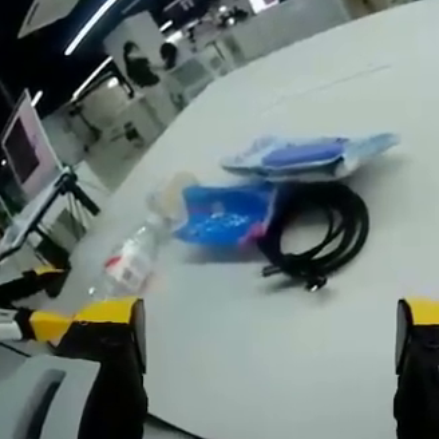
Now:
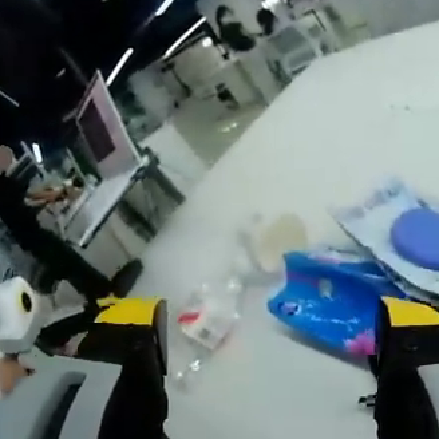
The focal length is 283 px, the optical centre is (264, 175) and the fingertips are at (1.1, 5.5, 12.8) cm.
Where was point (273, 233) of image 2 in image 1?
[174, 184]
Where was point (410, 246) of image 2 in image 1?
[276, 160]
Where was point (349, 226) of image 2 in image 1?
[232, 165]
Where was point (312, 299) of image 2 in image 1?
[209, 219]
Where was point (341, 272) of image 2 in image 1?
[229, 192]
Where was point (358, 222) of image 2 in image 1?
[238, 162]
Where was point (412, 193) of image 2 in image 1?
[282, 141]
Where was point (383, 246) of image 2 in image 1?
[255, 165]
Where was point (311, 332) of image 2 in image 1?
[212, 242]
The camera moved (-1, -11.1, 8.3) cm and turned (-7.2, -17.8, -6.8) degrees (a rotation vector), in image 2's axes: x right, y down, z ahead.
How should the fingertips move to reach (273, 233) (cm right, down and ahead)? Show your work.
Match in image 1: (174, 184)
Lens distortion: small
Corrected for the turn = (174, 184) rotated by (7.2, 17.8, 6.8) degrees = (266, 143)
Shift in y = 143 − 233 = -90 px
Pixels from centre = 143 − 175 = -32 px
Depth = (focal length × move down − pixels from centre × move ahead) / shift = (283 × (-11.1) − (-32) × 8.3) / (-90) = (-3141.3 − (-265.6)) / (-90) = -2875.7 / (-90) = 32.0 cm
Right of the camera ≈ 1.0 cm
Down from the camera ≈ 6.7 cm
Offset = (right, down, depth) − fingertips = (1.0, 6.7, 32.0) − (1.1, 5.5, 12.8) = (-0.1, 1.2, 19.2) cm
Between the fingers? no
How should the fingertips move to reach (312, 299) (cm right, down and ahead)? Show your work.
Match in image 1: (209, 219)
Lens distortion: too large to triangulate
Depth ≈ 25.3 cm
Right of the camera ≈ 4.7 cm
Down from the camera ≈ 12.0 cm
Offset = (right, down, depth) − fingertips = (4.7, 12.0, 25.3) − (1.1, 5.5, 12.8) = (3.6, 6.5, 12.5) cm
Between the fingers? no
